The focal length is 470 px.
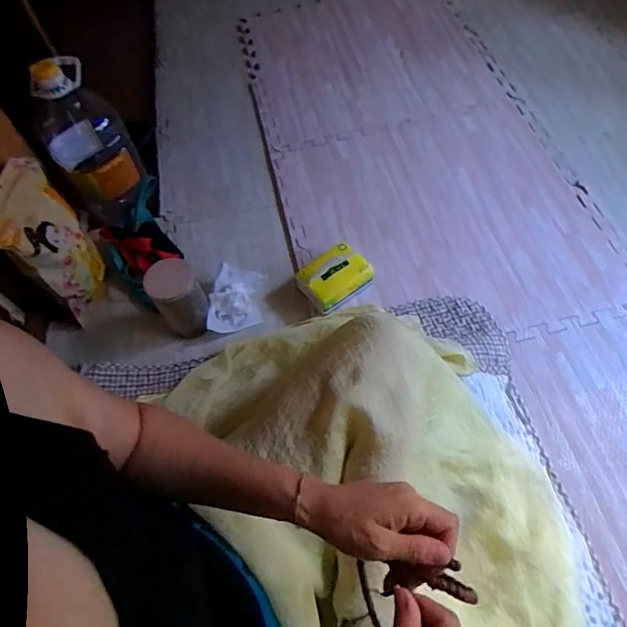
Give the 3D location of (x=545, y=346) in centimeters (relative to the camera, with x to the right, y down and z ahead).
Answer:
(40.5, 5.8, 82.2)

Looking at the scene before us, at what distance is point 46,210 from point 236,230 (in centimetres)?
36.1

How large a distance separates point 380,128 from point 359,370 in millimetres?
738

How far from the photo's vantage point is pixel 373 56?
122.3 cm

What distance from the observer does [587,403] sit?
76.6cm

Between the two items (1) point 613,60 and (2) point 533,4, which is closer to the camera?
(1) point 613,60

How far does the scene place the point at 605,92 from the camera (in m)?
1.14

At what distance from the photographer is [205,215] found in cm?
105.6

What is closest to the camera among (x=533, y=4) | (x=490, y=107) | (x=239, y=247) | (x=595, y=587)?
(x=595, y=587)

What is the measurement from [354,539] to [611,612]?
50.3 cm

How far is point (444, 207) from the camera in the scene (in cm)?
97.8

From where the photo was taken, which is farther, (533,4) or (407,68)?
(533,4)

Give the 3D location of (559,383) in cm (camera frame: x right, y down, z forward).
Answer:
(41.0, 11.7, 78.5)

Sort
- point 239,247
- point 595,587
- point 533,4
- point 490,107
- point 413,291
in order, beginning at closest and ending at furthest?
point 595,587 < point 413,291 < point 239,247 < point 490,107 < point 533,4

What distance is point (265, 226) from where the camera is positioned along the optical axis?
3.348 ft

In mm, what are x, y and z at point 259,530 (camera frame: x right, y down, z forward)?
(-62, 246, 537)

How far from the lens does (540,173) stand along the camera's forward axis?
3.288ft

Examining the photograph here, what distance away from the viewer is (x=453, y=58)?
1.21 meters

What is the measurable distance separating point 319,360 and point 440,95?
877mm

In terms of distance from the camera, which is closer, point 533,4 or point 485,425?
point 485,425

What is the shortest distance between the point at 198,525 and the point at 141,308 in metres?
0.52

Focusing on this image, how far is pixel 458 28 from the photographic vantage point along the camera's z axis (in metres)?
1.28

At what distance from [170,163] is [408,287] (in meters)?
0.72
